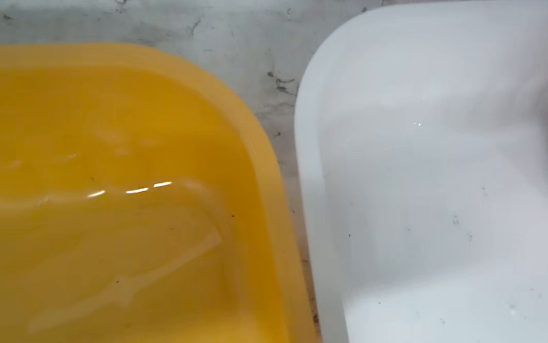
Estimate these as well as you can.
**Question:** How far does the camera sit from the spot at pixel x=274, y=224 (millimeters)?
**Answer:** Approx. 104 mm

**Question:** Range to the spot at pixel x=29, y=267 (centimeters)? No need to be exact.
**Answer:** Approx. 17 cm

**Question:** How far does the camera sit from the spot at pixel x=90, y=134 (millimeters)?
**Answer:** Approx. 153 mm

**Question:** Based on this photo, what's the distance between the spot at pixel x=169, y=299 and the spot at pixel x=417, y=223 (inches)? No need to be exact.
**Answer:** Approx. 5 in

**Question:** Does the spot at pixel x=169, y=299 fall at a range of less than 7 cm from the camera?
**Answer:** No

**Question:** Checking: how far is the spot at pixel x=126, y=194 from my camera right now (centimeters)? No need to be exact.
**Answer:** Approx. 18 cm

